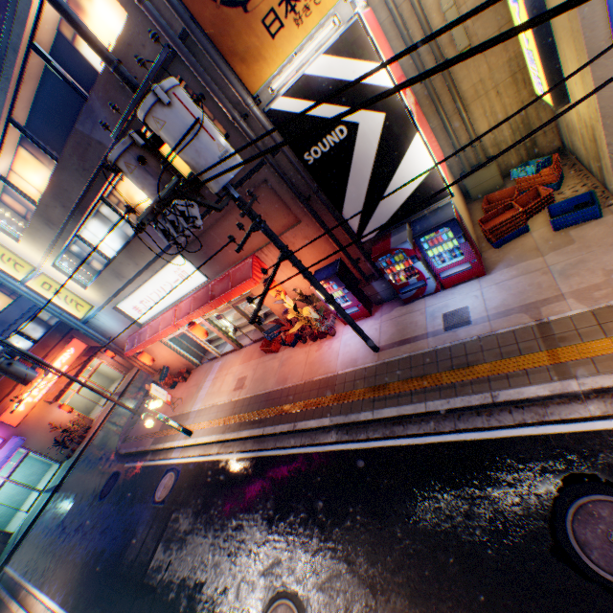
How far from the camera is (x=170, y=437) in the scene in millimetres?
14141

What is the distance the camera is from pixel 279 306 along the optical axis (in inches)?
488

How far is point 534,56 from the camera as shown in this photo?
723cm

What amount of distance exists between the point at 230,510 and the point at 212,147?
959 cm

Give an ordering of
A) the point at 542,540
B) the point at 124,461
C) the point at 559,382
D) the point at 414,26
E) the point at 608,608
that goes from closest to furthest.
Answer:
the point at 608,608, the point at 542,540, the point at 559,382, the point at 414,26, the point at 124,461

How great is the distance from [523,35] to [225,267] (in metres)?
10.8

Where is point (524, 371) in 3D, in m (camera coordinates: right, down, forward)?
(4.35, 1.29, 6.12)

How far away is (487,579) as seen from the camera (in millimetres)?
4711

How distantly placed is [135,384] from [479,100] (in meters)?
27.3

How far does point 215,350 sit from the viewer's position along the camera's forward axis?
53.4ft

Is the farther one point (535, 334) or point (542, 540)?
point (535, 334)

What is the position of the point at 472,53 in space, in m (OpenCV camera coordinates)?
(0.86, -1.31, 1.58)

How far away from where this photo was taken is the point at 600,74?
225 inches

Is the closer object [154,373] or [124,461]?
[124,461]

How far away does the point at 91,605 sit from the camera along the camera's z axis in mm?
10328

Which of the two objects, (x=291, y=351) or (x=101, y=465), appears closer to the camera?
(x=291, y=351)

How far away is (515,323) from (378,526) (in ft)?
17.2

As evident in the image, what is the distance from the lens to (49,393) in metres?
23.1

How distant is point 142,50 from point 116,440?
2031 cm

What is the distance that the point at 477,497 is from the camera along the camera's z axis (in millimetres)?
5457

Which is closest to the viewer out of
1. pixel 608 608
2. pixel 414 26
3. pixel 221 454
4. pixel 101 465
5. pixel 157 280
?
pixel 608 608

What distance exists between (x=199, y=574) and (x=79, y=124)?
12942mm

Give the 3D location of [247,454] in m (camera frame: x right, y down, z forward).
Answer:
(-1.96, 4.93, 10.22)
